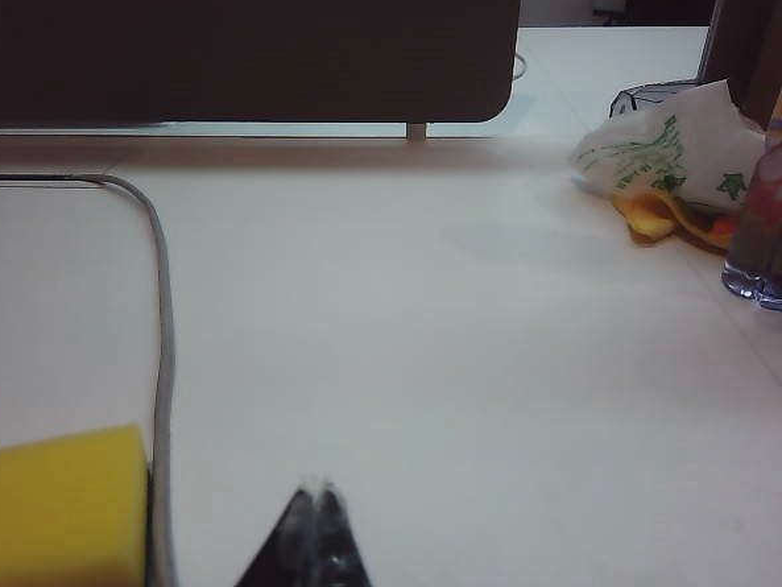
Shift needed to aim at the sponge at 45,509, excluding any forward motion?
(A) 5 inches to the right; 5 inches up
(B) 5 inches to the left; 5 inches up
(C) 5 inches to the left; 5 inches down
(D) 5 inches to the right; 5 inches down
(C) 5 inches to the left; 5 inches down
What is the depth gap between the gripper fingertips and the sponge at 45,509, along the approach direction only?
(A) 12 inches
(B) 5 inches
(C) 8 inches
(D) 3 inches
(D) 3 inches
